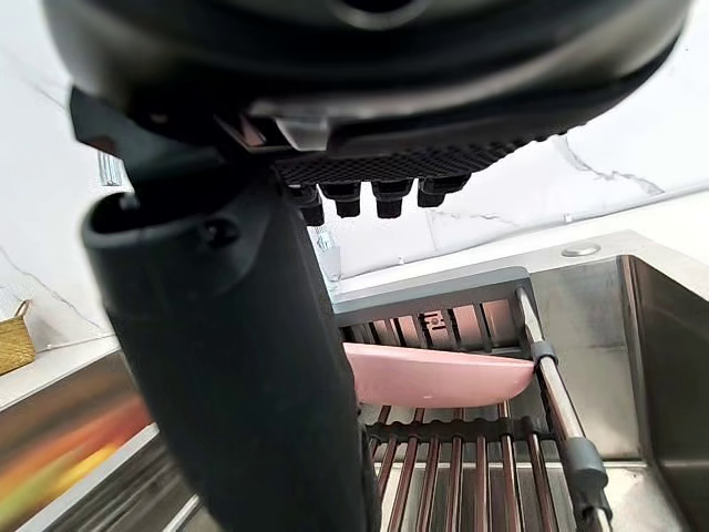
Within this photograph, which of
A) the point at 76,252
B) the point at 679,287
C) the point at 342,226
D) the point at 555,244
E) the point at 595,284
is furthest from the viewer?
the point at 76,252

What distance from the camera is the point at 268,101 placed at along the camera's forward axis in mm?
49

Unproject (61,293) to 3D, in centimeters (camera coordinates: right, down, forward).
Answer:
(-64.1, 4.8, 71.6)

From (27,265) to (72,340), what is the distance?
0.191 meters

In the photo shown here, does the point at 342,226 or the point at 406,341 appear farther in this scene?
the point at 342,226

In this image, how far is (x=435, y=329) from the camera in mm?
302

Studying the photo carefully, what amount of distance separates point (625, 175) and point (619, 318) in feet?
0.673

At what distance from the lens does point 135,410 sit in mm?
573

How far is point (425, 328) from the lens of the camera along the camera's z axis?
305 millimetres

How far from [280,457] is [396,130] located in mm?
62

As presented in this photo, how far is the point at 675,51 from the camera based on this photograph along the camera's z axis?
32.4cm

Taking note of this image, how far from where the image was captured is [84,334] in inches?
28.69

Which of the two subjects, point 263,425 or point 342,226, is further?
point 342,226

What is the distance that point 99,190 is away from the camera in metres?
0.606

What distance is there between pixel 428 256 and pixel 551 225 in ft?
0.493

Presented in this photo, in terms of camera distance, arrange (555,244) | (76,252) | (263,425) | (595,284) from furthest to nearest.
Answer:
(76,252)
(555,244)
(595,284)
(263,425)

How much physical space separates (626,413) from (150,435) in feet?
1.170

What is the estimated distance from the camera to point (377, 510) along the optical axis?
0.098 metres

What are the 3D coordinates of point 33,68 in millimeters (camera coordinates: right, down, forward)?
(-572, -357, 570)

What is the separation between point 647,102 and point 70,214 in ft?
2.993

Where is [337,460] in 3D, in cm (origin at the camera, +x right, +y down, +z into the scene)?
(-0.5, 4.0, 7.1)

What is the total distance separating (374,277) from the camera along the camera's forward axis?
455 millimetres

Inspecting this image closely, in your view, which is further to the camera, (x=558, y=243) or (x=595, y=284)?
(x=558, y=243)
